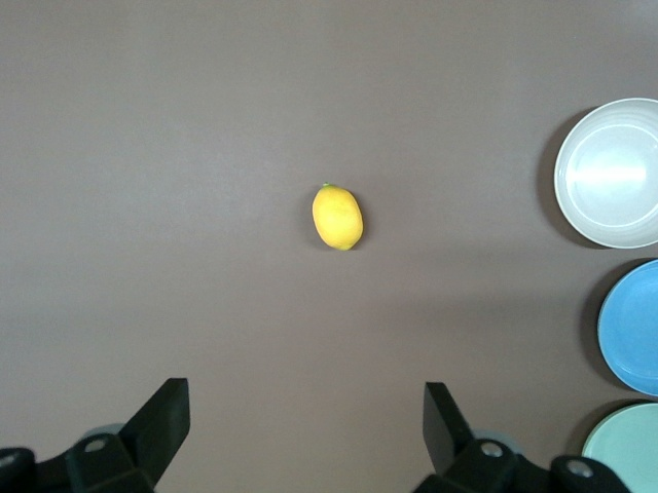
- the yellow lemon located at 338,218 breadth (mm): 64
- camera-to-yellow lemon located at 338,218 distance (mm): 507
